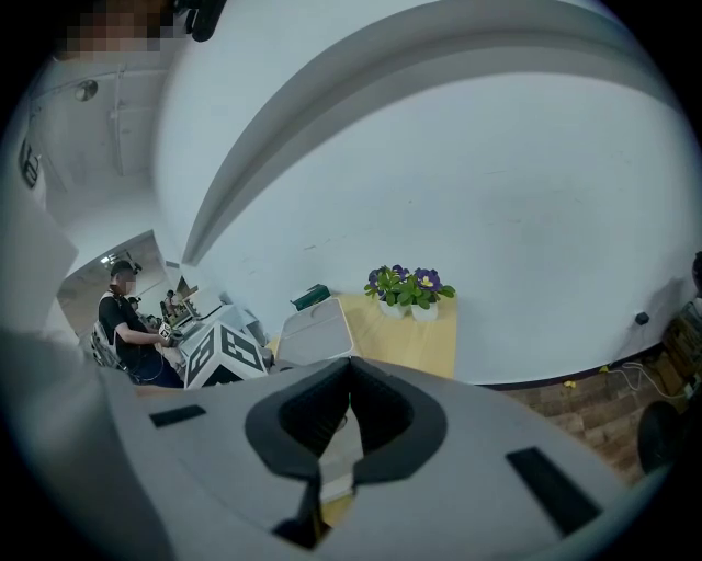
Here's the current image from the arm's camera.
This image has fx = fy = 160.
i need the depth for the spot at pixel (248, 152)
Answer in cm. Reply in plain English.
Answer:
It's about 51.6 cm away.
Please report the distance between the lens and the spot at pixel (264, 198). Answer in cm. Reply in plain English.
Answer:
Around 68.0 cm.
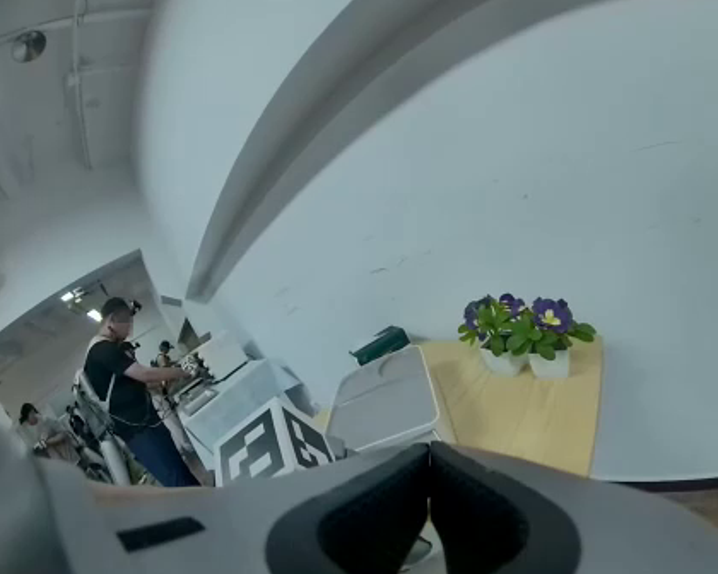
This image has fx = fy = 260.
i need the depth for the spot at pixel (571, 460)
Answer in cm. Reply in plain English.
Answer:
It's about 19.5 cm away.
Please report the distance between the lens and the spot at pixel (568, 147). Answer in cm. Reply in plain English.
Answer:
Around 32.7 cm.
